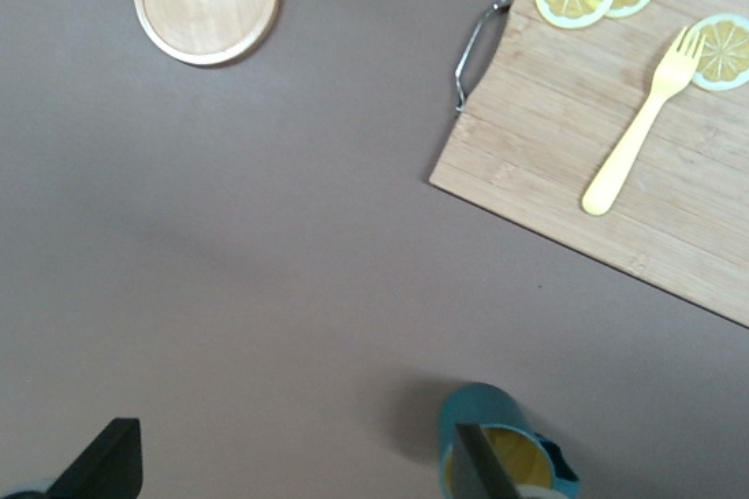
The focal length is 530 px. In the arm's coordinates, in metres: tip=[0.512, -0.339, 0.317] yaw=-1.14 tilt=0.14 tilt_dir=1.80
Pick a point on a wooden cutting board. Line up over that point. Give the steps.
Wooden cutting board: at (559, 95)
Spot straight below the gripper: (370, 296)
Gap right in the picture: about 0.160 m
Gap up in the picture: about 0.170 m
Picture right, in the arm's axes = (cos(yaw), sin(yaw)) = (cos(-1.14), sin(-1.14)) = (0.418, -0.909)
Picture up, in the arm's axes = (-sin(yaw), cos(yaw)) = (0.909, 0.418)
Move = gap right * picture right + gap up * picture up = 0.160 * (0.418, -0.909) + 0.170 * (0.909, 0.418) = (0.221, -0.074) m
New position = tip + move = (0.512, -0.339) + (0.221, -0.074) = (0.733, -0.413) m
Distance to move = sqrt(0.221^2 + (-0.074)^2) = 0.233 m
Lined up before the move (within 0.02 m)? 0.233 >= 0.02, so no
